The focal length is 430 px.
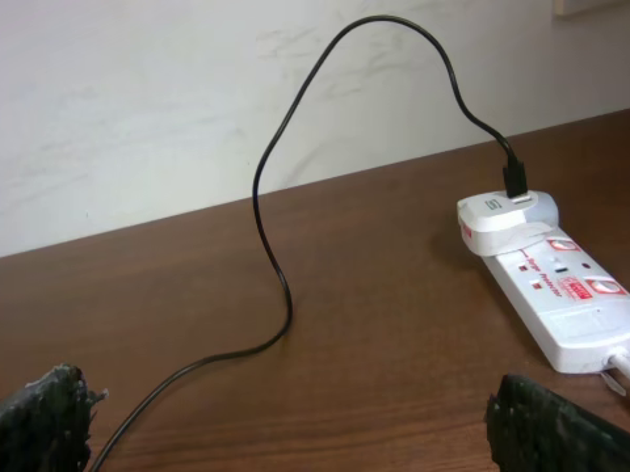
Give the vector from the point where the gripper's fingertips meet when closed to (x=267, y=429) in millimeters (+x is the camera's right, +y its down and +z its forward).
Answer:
(-27, 95, 189)

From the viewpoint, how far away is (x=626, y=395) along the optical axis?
0.826ft

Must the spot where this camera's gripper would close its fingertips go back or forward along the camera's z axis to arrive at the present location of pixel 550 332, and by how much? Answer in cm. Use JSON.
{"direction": "forward", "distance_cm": 17.6}

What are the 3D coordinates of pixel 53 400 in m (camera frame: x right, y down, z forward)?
(-0.051, 0.032, 0.079)

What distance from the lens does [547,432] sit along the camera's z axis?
77mm

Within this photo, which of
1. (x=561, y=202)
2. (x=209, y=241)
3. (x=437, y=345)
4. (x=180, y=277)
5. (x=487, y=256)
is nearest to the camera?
(x=437, y=345)

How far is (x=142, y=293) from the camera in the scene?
471 mm

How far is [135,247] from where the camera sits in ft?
1.89

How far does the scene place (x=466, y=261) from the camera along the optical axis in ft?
1.28

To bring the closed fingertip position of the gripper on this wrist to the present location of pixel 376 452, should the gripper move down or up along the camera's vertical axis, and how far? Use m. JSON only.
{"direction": "down", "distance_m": 0.094}

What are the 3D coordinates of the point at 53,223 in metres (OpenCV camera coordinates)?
(-0.405, -0.019, 0.635)

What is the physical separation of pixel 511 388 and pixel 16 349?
496mm

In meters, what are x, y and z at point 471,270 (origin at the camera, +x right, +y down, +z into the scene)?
(0.136, 0.030, 0.378)

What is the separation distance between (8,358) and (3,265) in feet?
0.93

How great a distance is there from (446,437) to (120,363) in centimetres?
28.0

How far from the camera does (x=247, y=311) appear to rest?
0.40 meters

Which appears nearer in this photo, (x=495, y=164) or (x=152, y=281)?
(x=152, y=281)

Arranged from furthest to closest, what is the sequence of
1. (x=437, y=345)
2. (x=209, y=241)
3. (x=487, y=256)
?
(x=209, y=241)
(x=487, y=256)
(x=437, y=345)

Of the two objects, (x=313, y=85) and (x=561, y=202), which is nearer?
(x=561, y=202)

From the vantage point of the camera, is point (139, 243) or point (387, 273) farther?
point (139, 243)

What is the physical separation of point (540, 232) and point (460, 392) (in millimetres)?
146

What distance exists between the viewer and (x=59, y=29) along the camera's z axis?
19.99 inches

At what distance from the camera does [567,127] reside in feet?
1.92

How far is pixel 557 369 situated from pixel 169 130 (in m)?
0.52

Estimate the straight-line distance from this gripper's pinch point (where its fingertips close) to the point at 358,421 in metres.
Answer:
0.20

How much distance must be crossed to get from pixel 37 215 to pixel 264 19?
446mm

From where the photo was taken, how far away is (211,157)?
60.0 centimetres
